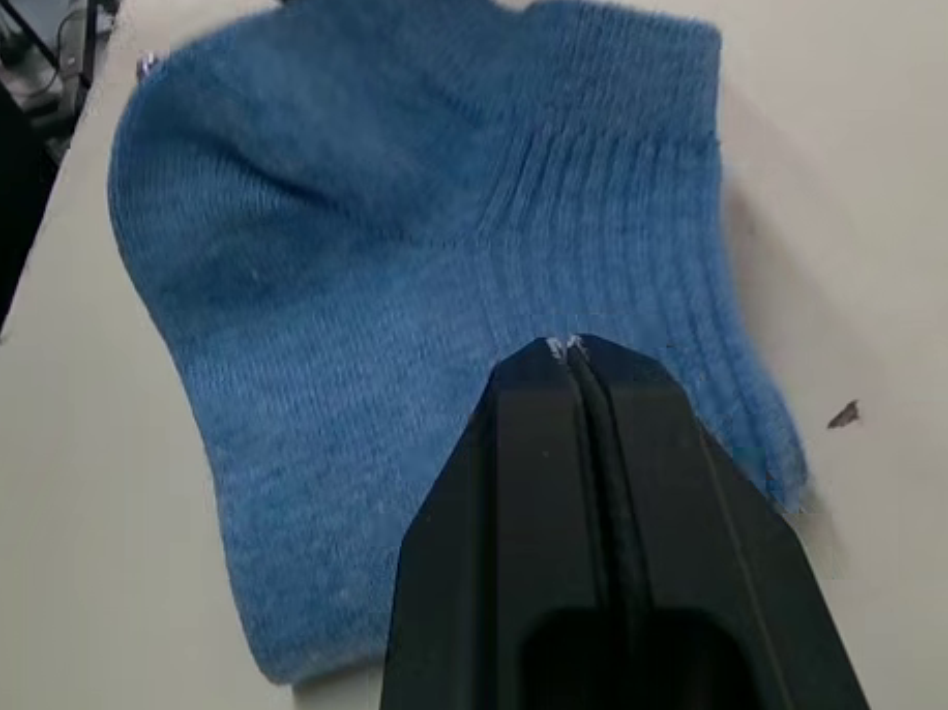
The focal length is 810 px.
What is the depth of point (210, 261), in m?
0.14
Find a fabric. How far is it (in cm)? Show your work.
Position in the image: (398, 179)
Endpoints: (178, 366), (717, 189)
Apparent span = sqrt((717 - 178)^2 + (366 - 189)^2) = 567 px
Actual span ≈ 9.5 cm
Depth = focal length * actual span / apparent span = 810 * 9.5 / 567 = 13.6 cm
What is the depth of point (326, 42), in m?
0.16
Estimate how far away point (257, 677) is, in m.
0.12
